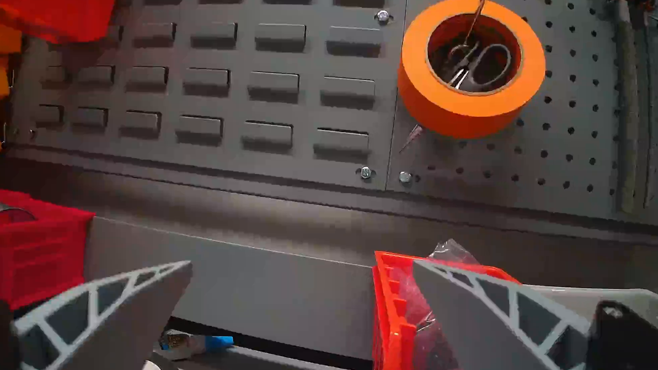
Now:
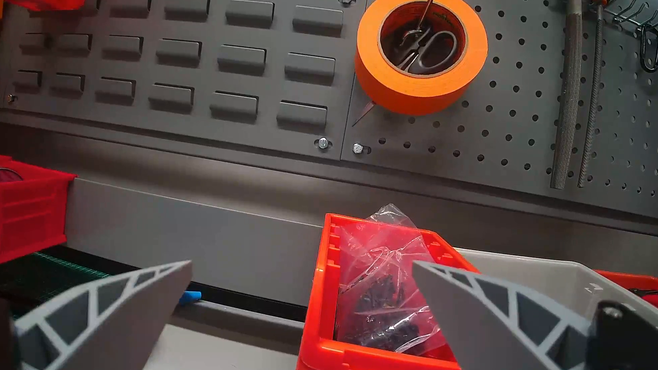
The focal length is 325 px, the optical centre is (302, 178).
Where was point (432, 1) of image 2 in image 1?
[480, 13]
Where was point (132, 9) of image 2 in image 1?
[156, 38]
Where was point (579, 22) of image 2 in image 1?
[629, 29]
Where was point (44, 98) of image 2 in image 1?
[66, 133]
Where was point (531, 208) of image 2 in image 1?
[596, 234]
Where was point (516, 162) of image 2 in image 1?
[578, 184]
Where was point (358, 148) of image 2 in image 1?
[405, 176]
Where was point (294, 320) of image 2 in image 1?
[335, 367]
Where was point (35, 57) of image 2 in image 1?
[56, 90]
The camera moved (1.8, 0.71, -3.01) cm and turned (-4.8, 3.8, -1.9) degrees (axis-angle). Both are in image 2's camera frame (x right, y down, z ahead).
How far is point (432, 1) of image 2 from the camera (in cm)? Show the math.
Match in image 1: (480, 13)
Lens distortion: too large to triangulate
Depth by eye ~ 27.3 cm
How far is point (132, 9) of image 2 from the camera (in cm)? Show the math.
Match in image 1: (156, 38)
Lens distortion: too large to triangulate
Depth by eye ~ 34.8 cm
